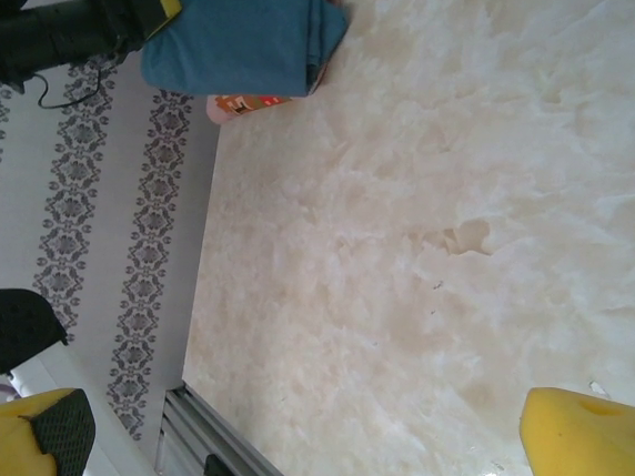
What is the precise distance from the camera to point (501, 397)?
29.4 centimetres

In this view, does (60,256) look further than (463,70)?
Yes

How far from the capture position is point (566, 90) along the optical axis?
29.0 cm

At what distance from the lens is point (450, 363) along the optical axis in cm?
32.9

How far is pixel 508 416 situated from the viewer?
288 millimetres

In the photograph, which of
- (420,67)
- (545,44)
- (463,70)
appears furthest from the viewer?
(420,67)

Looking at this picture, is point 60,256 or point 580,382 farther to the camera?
point 60,256

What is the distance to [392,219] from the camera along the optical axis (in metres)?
0.398

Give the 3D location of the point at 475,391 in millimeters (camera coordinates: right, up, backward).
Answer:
(112, -109, -309)

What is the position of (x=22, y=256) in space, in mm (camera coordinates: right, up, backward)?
(-448, -29, -643)

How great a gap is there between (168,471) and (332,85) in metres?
0.678

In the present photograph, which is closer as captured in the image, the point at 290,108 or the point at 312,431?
the point at 312,431

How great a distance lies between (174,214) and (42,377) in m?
0.423

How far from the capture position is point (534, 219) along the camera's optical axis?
294 millimetres

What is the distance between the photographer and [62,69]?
0.661m

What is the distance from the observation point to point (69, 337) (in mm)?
688

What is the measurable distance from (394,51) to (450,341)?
277 millimetres

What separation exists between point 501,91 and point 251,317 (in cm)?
39.8

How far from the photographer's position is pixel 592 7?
11.17 inches

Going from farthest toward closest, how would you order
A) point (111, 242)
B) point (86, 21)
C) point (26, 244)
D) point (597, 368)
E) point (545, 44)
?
1. point (111, 242)
2. point (26, 244)
3. point (86, 21)
4. point (545, 44)
5. point (597, 368)

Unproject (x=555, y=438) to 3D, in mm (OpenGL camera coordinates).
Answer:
(45, -38, -83)

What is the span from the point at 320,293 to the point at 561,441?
38.7cm

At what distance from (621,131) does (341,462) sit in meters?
0.346
